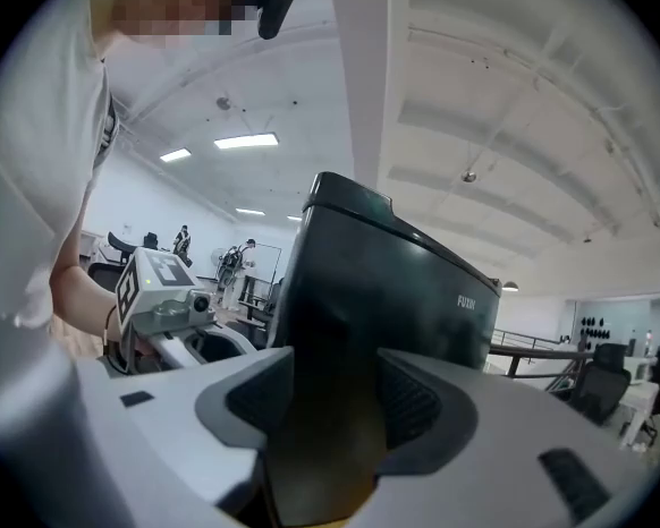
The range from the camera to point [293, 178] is 479cm.
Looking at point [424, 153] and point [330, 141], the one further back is point [330, 141].
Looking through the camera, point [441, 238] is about 533cm away.
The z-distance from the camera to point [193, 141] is 331cm.
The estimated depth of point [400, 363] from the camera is 8cm.
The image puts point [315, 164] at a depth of 397cm.
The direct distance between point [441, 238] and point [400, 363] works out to 660cm.
